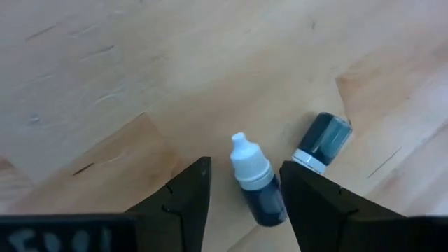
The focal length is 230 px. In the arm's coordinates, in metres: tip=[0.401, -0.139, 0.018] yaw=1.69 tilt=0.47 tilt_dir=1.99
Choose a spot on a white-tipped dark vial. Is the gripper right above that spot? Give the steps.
White-tipped dark vial: at (255, 185)
Going straight down, the gripper lands at: (246, 168)
Offset right in the picture ≈ -0.001 m
Offset up in the picture ≈ -0.004 m
Picture right, in the arm's axes = (cos(yaw), sin(yaw)) = (cos(1.69), sin(1.69)) = (-0.119, 0.993)
Picture up, in the arm's axes = (-sin(yaw), cos(yaw)) = (-0.993, -0.119)
Move = offset right × picture right + offset up × picture up = -0.001 × (-0.119, 0.993) + (-0.004) × (-0.993, -0.119) = (0.004, -0.001) m
New position = tip + move = (0.401, -0.139) + (0.004, -0.001) = (0.405, -0.140) m
Length of the move = √(0.004² + (-0.001)²) = 0.004 m
Lined up (within 0.02 m)? 0.004 < 0.02, so yes
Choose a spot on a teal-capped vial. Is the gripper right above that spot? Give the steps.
Teal-capped vial: at (322, 140)
Going straight down, the gripper lands at: (246, 168)
Offset right in the picture ≈ 0.038 m
Offset up in the picture ≈ 0.013 m
Picture right, in the arm's axes = (cos(yaw), sin(yaw)) = (cos(1.69), sin(1.69)) = (-0.119, 0.993)
Picture up, in the arm's axes = (-sin(yaw), cos(yaw)) = (-0.993, -0.119)
Move = offset right × picture right + offset up × picture up = 0.038 × (-0.119, 0.993) + 0.013 × (-0.993, -0.119) = (-0.017, 0.036) m
New position = tip + move = (0.401, -0.139) + (-0.017, 0.036) = (0.384, -0.103) m
Length of the move = √((-0.017)² + 0.036²) = 0.040 m
Lined up (within 0.02 m)? 0.040 ≥ 0.02, so no
